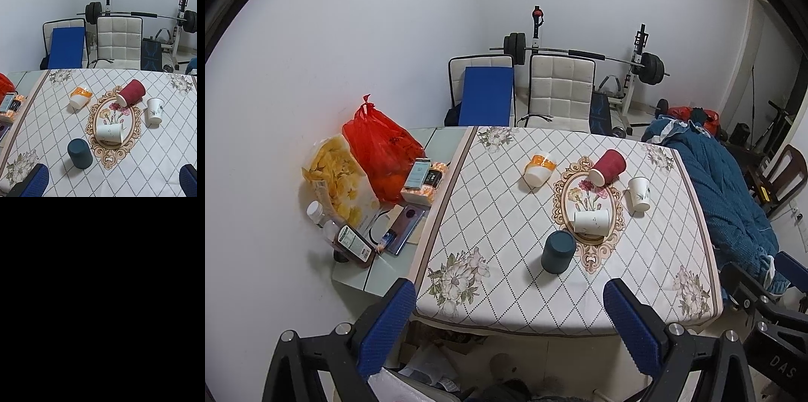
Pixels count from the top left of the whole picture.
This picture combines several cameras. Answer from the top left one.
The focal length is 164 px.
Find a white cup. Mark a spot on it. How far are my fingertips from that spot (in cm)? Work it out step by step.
Where the fingertips would meet: pixel (114, 164), depth ≈ 12.9 cm
White cup: pixel (155, 111), depth ≈ 60.1 cm
Forward = object depth − fingertip depth = 60.1 − 12.9 = 47.2 cm
Right of the fingertips ≈ 15.7 cm
Down from the fingertips ≈ -6.7 cm
Total distance = √(forward² + right² + down²) = √(47.2² + 15.7² + (-6.7)²) = 50.2 cm
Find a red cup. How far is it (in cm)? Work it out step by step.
Location: (131, 95)
Opposite edges: (119, 105), (142, 84)
Span in the image = √((142 − 119)² + (105 − 84)²) = 31 px
True span ≈ 12.9 cm
Distance = focal length × true span ÷ span in the image = 164 × 12.9 ÷ 31 = 68.2 cm
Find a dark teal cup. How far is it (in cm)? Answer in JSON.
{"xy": [79, 154], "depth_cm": 45.2}
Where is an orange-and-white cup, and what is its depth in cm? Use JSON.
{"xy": [81, 97], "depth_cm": 64.7}
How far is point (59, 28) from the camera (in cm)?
121.9
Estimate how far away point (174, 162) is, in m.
0.530
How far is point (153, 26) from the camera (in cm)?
209.4
